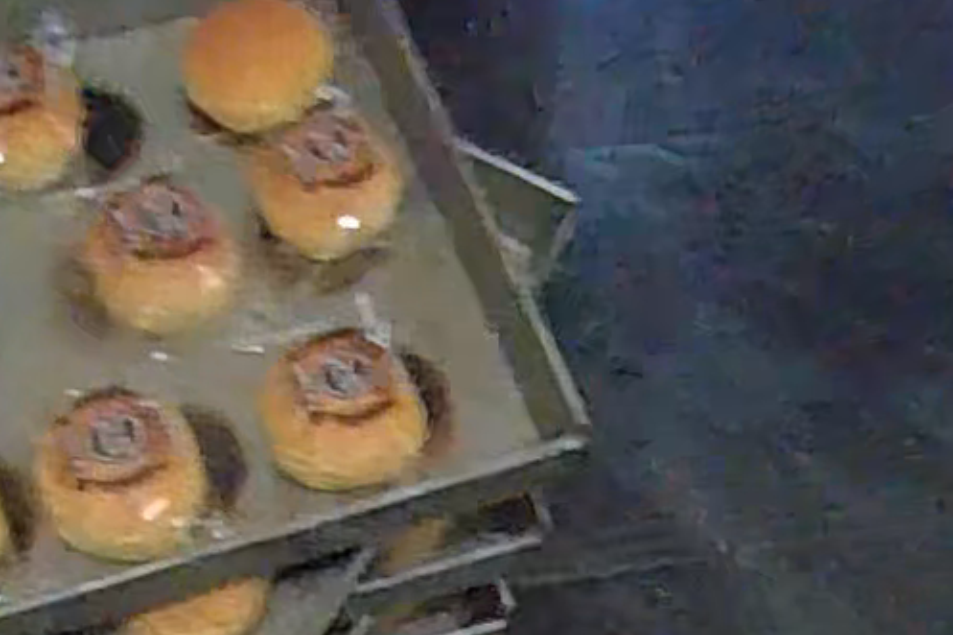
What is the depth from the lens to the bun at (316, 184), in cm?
73.5
